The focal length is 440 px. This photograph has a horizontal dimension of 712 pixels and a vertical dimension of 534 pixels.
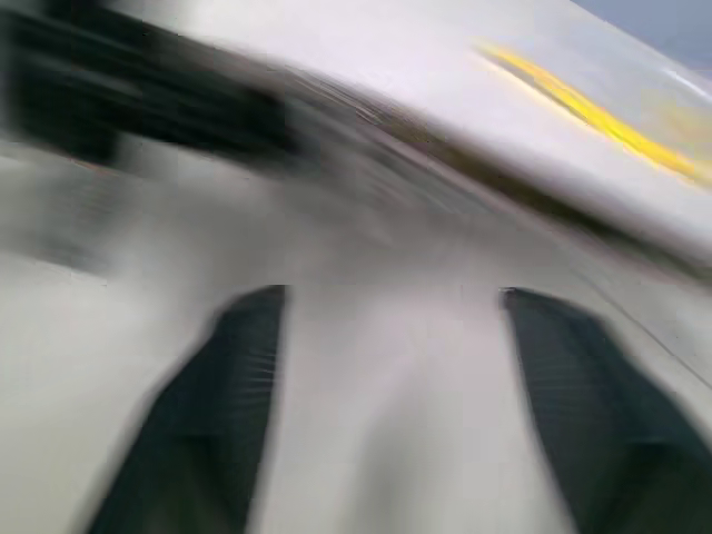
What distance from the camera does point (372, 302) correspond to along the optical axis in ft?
0.61

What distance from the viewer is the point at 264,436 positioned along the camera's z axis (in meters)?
0.08

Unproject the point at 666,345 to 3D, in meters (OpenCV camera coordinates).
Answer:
(0.164, 0.041, 0.224)

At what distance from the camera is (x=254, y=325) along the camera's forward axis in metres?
0.08

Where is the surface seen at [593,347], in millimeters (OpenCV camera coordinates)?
(40, 13, 71)

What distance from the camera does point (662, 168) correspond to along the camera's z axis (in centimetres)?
33.0

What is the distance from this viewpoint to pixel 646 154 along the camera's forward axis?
33.9cm

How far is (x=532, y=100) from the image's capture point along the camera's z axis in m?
0.36

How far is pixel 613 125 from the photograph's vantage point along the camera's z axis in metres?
0.35

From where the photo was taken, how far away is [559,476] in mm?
72

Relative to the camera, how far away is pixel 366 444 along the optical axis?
0.499ft

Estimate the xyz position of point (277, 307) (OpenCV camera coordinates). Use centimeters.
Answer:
(-1.5, 0.8, 9.0)
